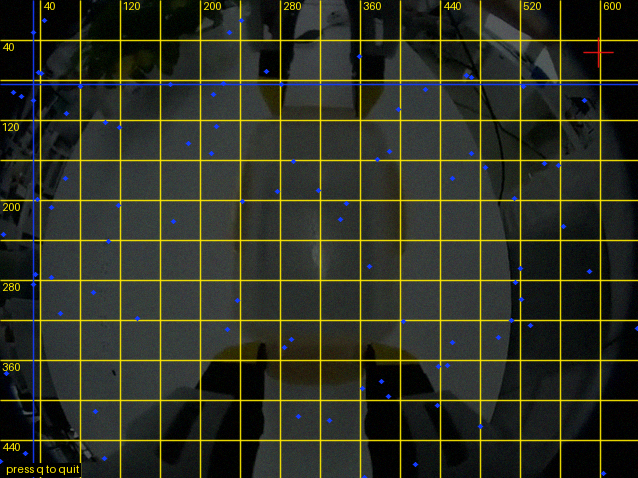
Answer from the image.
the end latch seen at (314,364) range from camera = 104mm
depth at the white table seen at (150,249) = 208mm
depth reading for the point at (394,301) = 193mm
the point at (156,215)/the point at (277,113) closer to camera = the point at (277,113)
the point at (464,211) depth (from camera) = 218mm
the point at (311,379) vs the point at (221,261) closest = the point at (311,379)
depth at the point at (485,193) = 224mm
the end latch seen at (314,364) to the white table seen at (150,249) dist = 244mm
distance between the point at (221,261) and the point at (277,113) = 154mm
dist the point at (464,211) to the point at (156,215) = 402mm
